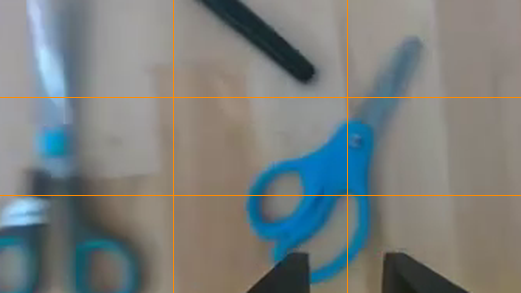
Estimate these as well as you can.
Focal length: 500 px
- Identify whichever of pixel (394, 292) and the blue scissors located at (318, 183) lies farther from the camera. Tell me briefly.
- The blue scissors located at (318, 183) are farther.
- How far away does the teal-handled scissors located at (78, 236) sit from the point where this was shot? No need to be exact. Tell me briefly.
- 227 mm.
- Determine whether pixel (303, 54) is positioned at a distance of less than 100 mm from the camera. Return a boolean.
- False
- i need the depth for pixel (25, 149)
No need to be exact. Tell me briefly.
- Its depth is about 229 mm.
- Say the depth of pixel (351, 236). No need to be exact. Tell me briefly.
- Estimated at 230 mm.
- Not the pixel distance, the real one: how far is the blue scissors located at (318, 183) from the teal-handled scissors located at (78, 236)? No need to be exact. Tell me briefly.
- 110 mm
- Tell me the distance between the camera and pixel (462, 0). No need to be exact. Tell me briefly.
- It's 234 mm away.
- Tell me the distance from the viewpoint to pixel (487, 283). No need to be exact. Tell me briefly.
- Roughly 232 mm from the viewpoint.
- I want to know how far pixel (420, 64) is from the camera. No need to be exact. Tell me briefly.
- Pixel (420, 64) sits about 233 mm away.
